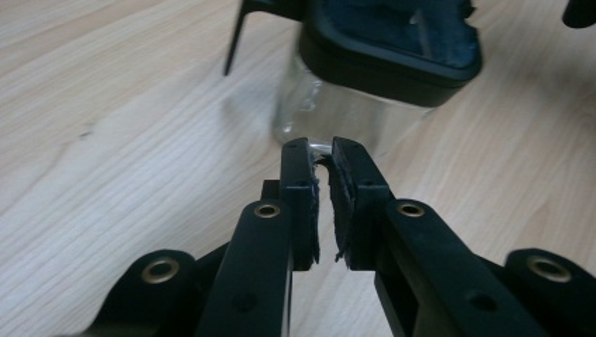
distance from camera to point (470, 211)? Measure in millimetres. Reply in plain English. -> Somewhere near 196 millimetres.
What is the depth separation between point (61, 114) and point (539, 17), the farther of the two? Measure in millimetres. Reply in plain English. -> About 144 millimetres further away.
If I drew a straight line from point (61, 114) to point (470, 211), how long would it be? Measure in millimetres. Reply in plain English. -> ~248 millimetres
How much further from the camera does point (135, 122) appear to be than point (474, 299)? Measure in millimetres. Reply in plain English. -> Roughly 119 millimetres farther from the camera.
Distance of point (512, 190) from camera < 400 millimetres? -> yes
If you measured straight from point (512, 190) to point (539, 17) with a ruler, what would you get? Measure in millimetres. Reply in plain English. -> The distance is about 215 millimetres.
